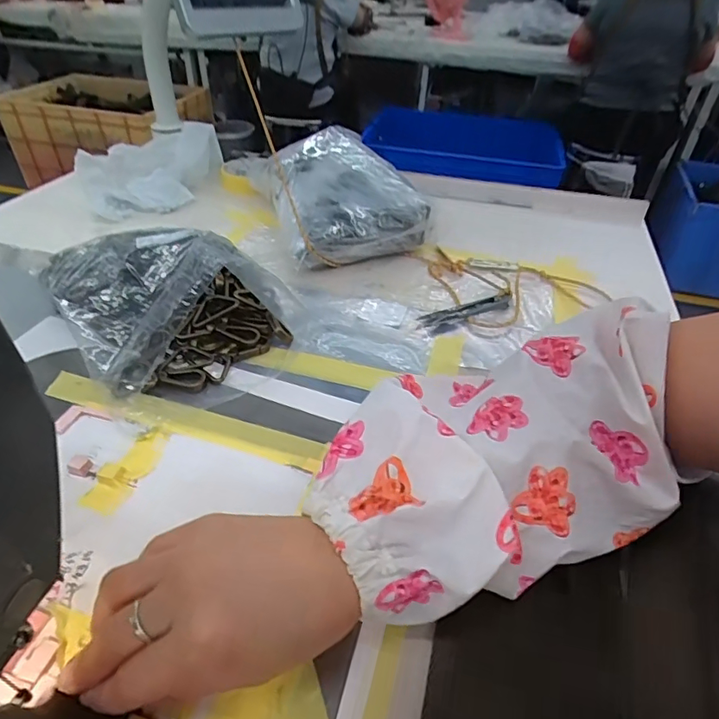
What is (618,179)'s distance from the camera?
2.20m

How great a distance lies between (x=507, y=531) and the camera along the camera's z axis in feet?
0.70

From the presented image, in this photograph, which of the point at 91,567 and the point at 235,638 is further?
the point at 91,567

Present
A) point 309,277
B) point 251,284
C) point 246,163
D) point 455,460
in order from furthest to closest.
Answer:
point 246,163
point 309,277
point 251,284
point 455,460

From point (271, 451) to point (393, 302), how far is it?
206 mm

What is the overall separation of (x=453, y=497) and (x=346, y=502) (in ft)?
0.15

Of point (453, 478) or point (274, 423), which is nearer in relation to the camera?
point (453, 478)

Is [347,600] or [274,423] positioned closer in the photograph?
[347,600]

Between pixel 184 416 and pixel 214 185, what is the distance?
0.44m

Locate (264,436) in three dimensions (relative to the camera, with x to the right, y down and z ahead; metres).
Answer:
(-0.064, 0.052, 0.334)

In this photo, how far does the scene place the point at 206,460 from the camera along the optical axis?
0.32 m

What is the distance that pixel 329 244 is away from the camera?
50.2 centimetres

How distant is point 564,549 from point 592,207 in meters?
0.56

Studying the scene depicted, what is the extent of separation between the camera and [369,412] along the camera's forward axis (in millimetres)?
252

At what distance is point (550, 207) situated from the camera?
0.67 metres

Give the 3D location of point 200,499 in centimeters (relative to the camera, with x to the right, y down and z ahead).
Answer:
(-9.6, 8.5, 29.9)

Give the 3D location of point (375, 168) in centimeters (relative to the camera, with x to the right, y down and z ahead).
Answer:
(1.7, -20.5, 53.3)

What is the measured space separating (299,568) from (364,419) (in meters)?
0.08

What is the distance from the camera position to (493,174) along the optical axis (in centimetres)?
226.5

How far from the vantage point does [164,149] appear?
64.6cm

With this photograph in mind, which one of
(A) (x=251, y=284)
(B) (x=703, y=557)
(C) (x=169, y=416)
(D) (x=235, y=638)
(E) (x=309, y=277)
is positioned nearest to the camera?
(D) (x=235, y=638)

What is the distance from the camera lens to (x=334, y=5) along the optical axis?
79.91 inches

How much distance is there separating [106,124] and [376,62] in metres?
1.34
